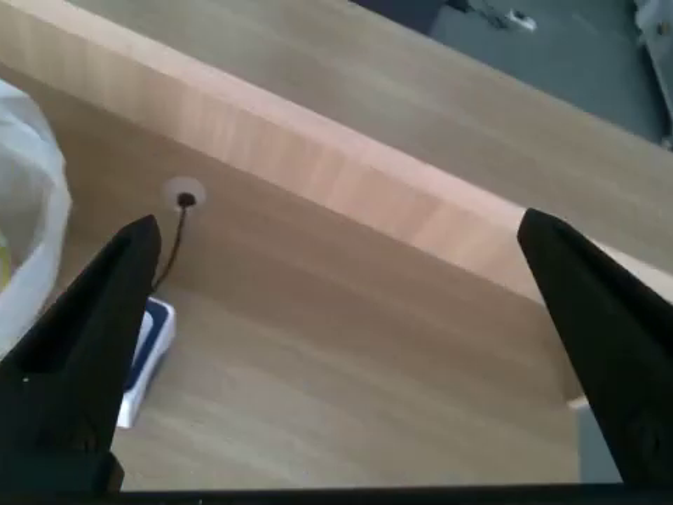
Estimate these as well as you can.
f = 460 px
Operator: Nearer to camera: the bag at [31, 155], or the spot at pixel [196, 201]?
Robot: The bag at [31, 155]
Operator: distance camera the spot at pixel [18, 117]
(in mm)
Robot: ~444 mm
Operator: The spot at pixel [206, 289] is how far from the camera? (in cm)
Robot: ~53.6 cm
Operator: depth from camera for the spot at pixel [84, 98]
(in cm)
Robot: ~60.8 cm
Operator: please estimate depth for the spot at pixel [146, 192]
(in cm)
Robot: ~57.6 cm
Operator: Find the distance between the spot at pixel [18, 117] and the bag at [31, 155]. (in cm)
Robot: ~4.0 cm
